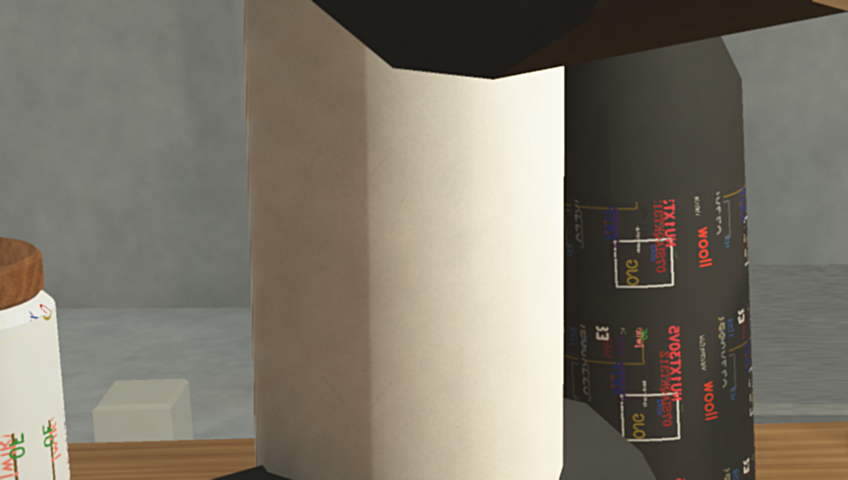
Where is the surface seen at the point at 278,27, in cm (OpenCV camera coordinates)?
(-3.5, -5.1, 70.6)

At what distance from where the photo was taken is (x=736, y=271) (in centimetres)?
106.7

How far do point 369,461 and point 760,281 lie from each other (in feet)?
5.23

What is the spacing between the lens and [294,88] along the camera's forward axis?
705 mm

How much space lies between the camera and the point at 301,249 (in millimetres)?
715

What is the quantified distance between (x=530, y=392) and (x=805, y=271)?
5.272 ft

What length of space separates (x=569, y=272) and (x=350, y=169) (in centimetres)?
36.8

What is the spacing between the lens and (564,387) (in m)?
1.08

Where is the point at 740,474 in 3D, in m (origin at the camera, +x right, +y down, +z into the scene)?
(0.117, 0.086, 1.081)

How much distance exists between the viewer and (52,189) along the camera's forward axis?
432.4cm

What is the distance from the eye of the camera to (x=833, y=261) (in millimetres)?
4097

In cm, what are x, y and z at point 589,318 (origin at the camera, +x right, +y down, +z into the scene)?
(6.0, 2.8, 106.1)

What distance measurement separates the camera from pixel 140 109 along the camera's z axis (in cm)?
426.8

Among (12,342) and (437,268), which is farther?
(12,342)

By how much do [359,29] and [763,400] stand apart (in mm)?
1535

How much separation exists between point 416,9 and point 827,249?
370.4 centimetres

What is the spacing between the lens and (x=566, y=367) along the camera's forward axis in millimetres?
1074

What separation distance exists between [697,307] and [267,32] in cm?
37.9

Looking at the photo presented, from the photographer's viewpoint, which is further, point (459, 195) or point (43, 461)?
point (43, 461)

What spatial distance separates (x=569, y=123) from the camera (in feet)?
3.44

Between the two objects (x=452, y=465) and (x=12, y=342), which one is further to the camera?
(x=12, y=342)
